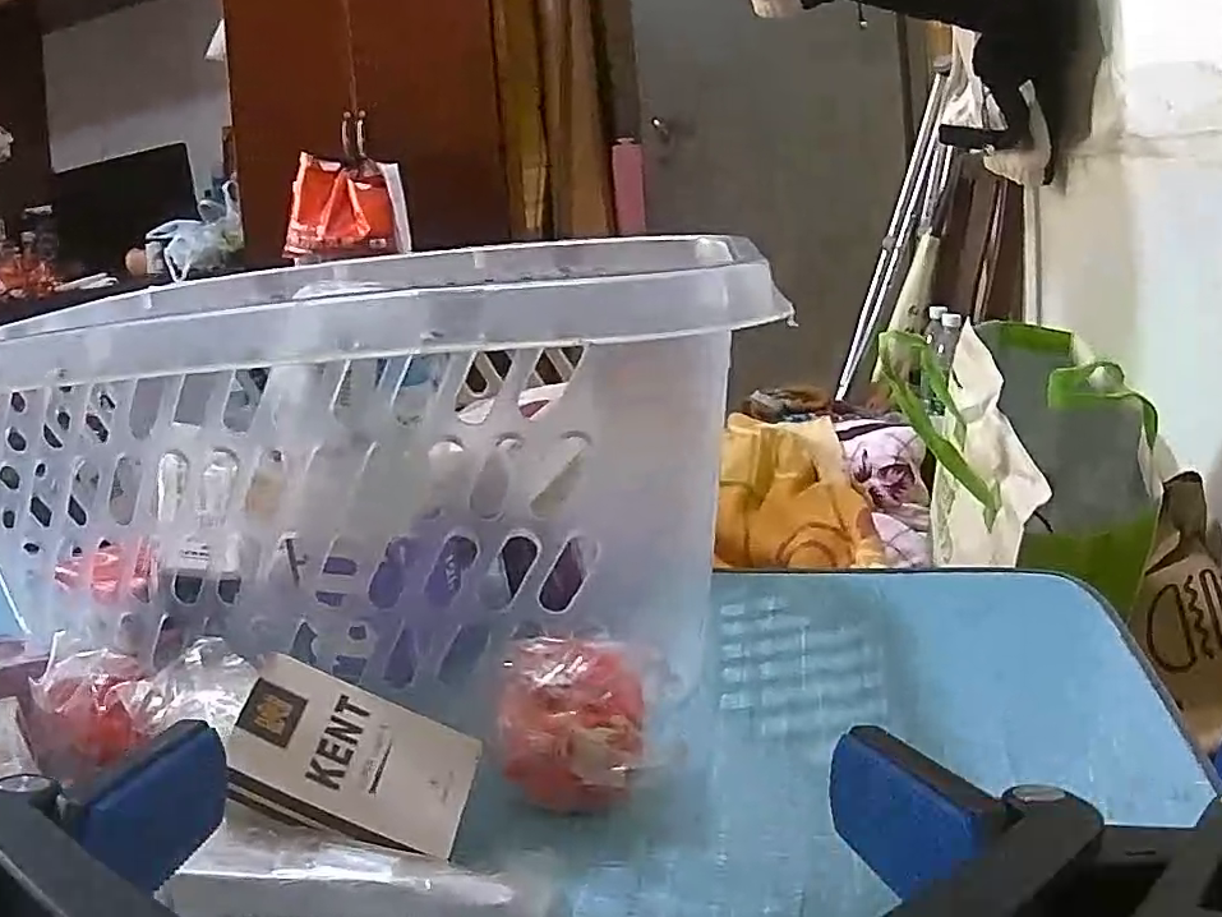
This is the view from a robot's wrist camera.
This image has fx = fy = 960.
Question: please estimate depth for the green bag
Measure in meters. Format: JSON
Answer: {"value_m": 0.666}

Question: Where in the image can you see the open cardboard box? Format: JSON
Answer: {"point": null}

Question: The wrapped red ball @ (x=576, y=720) width? Measure in meters. Format: JSON
Answer: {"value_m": 0.037}

Question: Point to a KENT box. Format: JSON
Answer: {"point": [353, 759]}

